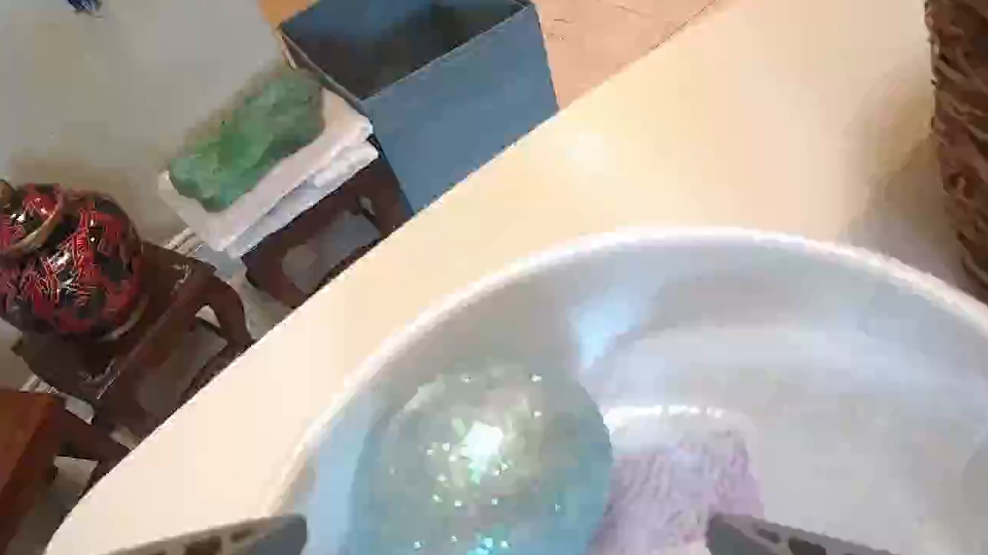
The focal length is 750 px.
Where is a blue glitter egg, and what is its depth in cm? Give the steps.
Position in the image: (480, 500)
Edge pixels: (351, 489), (602, 518)
Size in pixels = √((602 − 351)² + (518 − 489)²) = 253 px
Physical size ≈ 4.4 cm
Depth = focal length × physical size / size in pixels = 750 × 4.4 / 253 = 13.0 cm
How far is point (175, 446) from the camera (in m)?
0.206
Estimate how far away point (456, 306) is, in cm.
13.7
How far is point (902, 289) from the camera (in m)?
0.121
